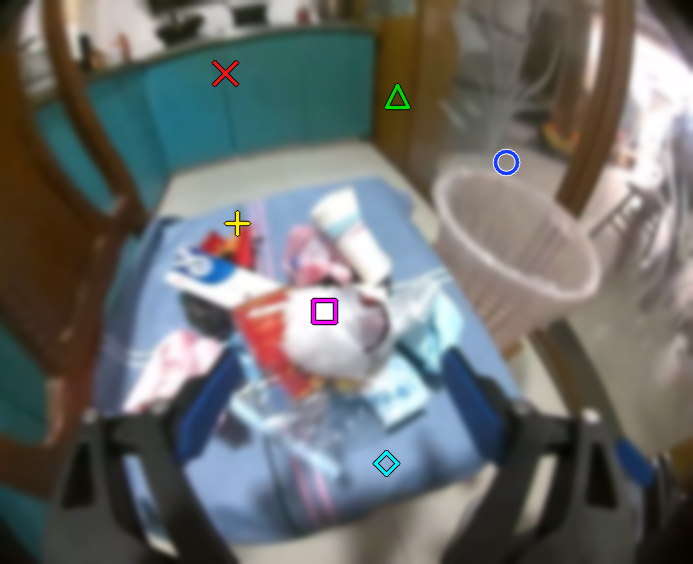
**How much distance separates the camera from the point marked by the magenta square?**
about 17.7 centimeters

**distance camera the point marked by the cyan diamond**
about 18.5 centimeters

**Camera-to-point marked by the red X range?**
about 98.2 centimeters

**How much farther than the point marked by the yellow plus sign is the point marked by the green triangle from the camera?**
about 76.0 centimeters

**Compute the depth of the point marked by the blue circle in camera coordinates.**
about 68.5 centimeters

